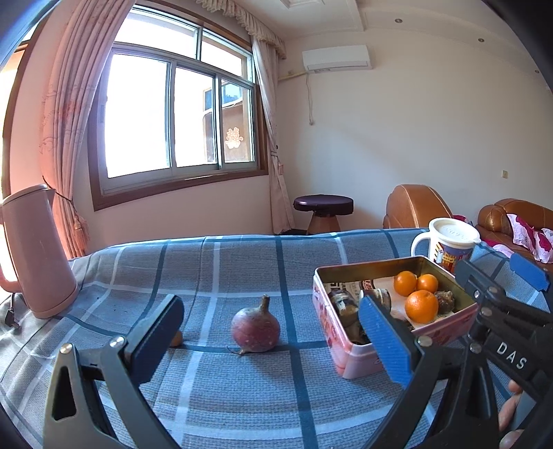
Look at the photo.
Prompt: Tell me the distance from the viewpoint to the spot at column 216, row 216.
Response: 1693 mm

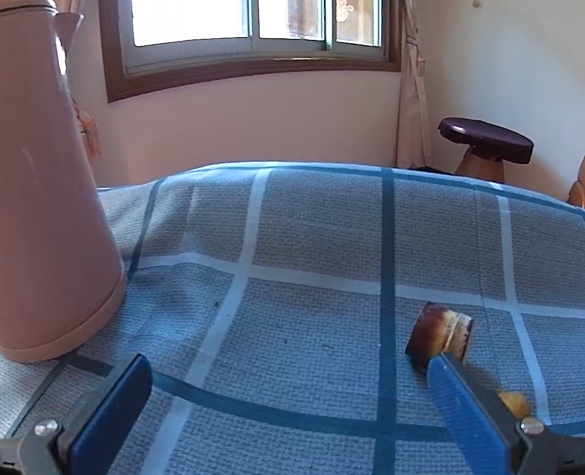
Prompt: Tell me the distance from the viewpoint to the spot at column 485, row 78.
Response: 1857 mm

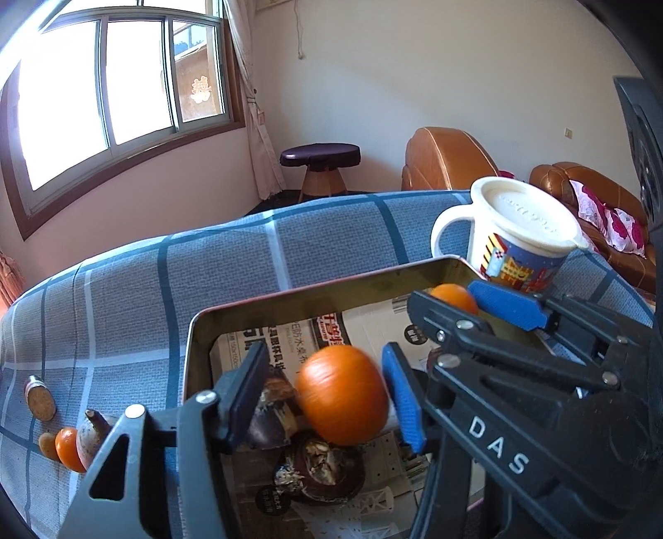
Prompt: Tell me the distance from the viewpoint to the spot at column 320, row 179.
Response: 1751 mm

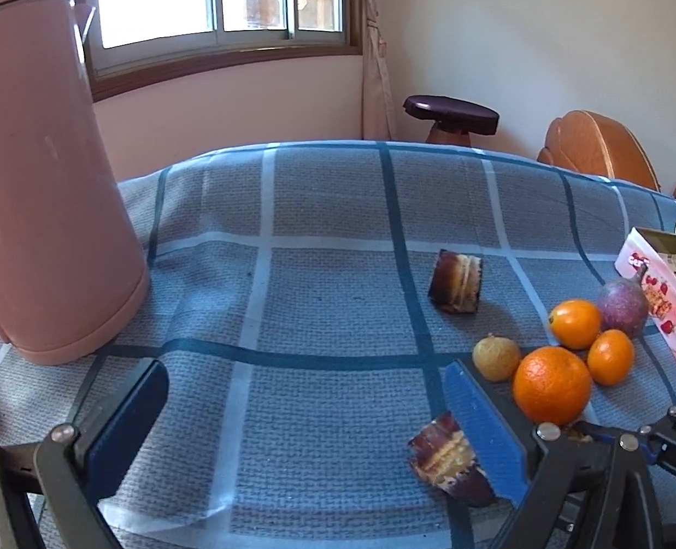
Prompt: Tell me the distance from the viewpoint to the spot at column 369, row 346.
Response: 194 mm

